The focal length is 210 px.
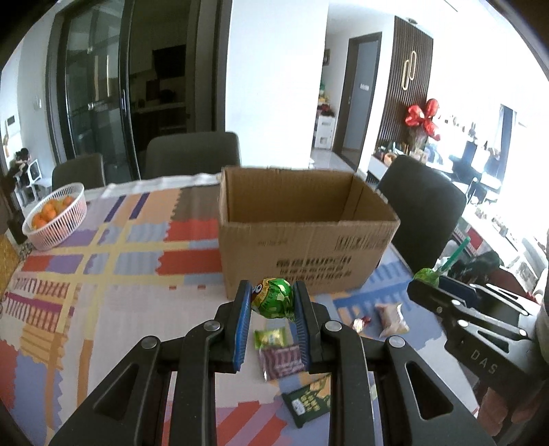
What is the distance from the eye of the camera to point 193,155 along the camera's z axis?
691 mm

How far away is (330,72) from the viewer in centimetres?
288.0

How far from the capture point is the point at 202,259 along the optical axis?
0.37 m

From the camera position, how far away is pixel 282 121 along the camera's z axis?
4.076 feet

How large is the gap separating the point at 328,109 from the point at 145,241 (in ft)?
12.23

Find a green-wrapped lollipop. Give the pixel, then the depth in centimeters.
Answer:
(273, 297), 10.8 centimeters

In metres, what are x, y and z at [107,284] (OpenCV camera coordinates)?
(-0.301, 0.094, 0.291)

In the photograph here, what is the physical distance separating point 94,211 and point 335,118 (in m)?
3.57

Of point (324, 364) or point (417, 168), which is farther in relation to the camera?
point (417, 168)

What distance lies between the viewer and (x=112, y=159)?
127.4cm

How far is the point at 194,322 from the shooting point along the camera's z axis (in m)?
0.27

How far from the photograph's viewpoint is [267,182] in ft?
1.10

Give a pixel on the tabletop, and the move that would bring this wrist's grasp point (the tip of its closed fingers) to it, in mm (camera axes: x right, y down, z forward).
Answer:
(113,309), offset (-260, 90, 128)

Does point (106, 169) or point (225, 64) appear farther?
point (106, 169)

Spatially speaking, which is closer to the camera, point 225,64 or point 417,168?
point 417,168

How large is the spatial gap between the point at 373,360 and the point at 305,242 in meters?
0.18

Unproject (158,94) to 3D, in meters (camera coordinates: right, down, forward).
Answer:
(-1.831, -2.236, 2.478)

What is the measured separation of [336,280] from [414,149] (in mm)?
2700

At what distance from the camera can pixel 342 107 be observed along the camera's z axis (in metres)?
2.88
